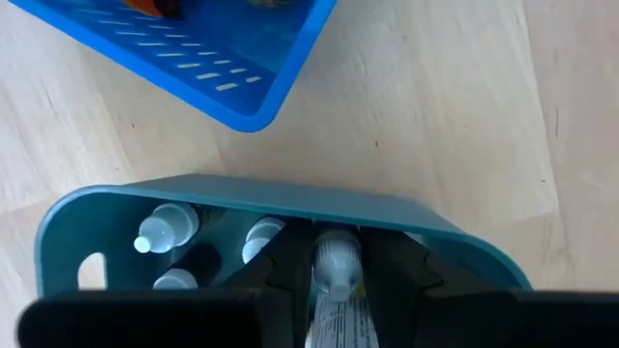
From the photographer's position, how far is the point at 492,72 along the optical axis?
0.426 ft

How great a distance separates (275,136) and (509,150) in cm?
10.4

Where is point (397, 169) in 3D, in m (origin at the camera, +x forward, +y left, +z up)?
(0.143, -0.040, 0.001)

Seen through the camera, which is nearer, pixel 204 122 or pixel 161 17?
pixel 161 17

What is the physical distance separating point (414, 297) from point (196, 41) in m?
0.12

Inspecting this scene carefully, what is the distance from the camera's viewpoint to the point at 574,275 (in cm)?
14.5

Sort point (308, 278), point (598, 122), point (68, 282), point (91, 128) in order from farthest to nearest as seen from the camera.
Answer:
1. point (91, 128)
2. point (598, 122)
3. point (68, 282)
4. point (308, 278)

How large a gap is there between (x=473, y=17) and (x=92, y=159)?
0.621ft

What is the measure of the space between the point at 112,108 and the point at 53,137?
38 mm

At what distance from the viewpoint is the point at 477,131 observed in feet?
0.45

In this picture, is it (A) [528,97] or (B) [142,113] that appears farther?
(B) [142,113]

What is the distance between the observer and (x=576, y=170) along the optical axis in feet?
0.44

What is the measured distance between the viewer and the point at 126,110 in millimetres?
152

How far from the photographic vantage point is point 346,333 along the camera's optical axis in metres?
0.10

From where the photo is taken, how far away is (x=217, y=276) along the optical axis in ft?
0.50

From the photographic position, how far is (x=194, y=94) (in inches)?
3.41

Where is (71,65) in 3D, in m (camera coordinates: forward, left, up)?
(0.150, 0.114, 0.052)

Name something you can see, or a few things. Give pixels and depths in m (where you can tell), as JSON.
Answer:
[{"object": "teal tray", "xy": [289, 209]}, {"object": "white-capped bottle", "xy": [337, 261], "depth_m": 0.084}]
